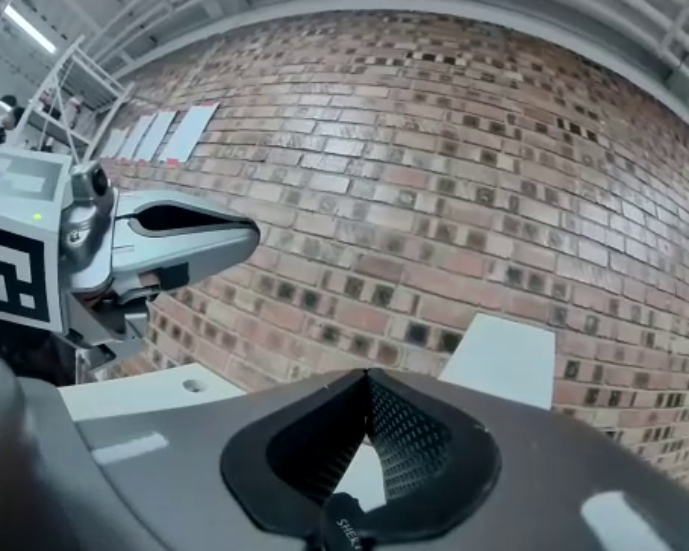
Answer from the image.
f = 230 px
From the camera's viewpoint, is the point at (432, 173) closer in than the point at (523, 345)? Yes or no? no
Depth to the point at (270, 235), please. 58.4 centimetres
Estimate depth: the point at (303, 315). 53.6 centimetres
